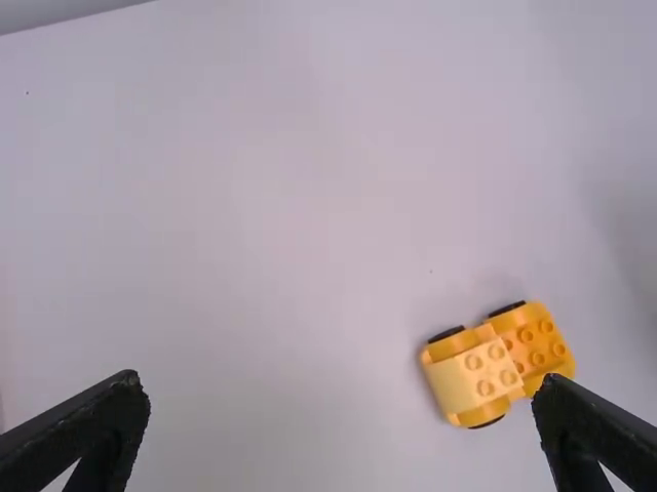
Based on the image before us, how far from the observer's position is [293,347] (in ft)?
0.911

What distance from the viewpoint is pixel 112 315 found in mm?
279

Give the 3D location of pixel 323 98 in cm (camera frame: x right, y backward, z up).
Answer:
(-1.1, -33.9, 12.8)

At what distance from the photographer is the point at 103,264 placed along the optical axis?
11.39 inches

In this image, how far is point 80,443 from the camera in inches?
2.82

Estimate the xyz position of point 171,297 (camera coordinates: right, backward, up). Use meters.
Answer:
(-0.118, -0.284, -0.034)

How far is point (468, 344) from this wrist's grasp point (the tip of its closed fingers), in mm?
178

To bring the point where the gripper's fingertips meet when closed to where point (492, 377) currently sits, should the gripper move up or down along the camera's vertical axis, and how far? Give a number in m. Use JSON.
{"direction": "down", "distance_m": 0.042}

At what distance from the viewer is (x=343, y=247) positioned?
30.1 cm

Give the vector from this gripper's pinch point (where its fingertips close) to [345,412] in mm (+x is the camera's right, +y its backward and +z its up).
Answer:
(5, -172, -74)

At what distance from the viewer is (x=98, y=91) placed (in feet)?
1.092

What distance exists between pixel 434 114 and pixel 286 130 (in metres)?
0.126

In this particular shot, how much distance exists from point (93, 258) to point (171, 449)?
0.146 m

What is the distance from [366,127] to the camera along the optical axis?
333mm

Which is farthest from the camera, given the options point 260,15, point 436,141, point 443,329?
point 260,15

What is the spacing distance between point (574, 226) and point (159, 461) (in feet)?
1.126

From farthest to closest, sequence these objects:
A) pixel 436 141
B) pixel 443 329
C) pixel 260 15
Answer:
1. pixel 260 15
2. pixel 436 141
3. pixel 443 329

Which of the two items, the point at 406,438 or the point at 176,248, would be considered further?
the point at 176,248

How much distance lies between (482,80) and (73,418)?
378 mm

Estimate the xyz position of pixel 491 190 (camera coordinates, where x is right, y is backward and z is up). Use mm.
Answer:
(123, -320, 48)

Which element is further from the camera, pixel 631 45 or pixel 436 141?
pixel 631 45

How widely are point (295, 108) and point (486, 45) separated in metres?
0.187

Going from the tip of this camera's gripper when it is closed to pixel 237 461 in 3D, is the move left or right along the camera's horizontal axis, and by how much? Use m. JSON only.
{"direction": "left", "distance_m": 0.064}

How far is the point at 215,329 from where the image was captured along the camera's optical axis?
0.916 ft

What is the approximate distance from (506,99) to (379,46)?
122 mm

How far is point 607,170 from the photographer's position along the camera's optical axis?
33.0 cm
